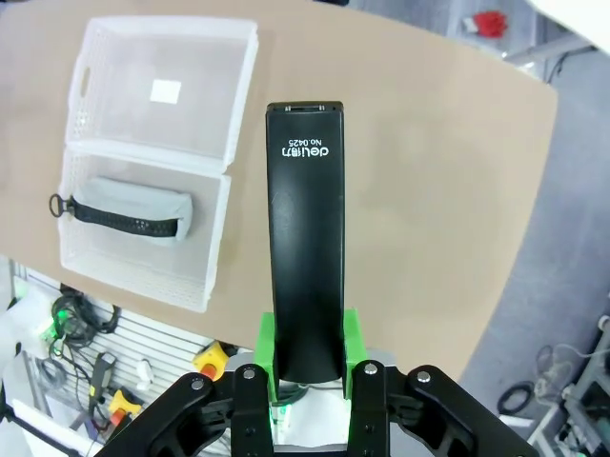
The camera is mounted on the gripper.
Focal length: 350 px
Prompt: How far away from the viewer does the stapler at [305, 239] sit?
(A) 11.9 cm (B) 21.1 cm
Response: (A) 11.9 cm

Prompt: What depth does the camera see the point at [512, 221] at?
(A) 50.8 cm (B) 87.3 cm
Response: (A) 50.8 cm

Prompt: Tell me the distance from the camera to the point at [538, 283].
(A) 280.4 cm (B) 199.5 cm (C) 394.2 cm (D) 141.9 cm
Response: (D) 141.9 cm

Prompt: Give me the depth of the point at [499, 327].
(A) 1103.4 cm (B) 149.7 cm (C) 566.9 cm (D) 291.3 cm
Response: (B) 149.7 cm

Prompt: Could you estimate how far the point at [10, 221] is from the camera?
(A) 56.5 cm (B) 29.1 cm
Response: (A) 56.5 cm

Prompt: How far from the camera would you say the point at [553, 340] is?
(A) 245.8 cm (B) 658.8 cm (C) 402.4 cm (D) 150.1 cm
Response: (D) 150.1 cm

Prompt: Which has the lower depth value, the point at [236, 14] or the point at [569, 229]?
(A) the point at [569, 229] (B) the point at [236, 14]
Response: (B) the point at [236, 14]

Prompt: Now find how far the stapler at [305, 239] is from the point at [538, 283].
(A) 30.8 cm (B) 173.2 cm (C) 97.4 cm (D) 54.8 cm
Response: (B) 173.2 cm

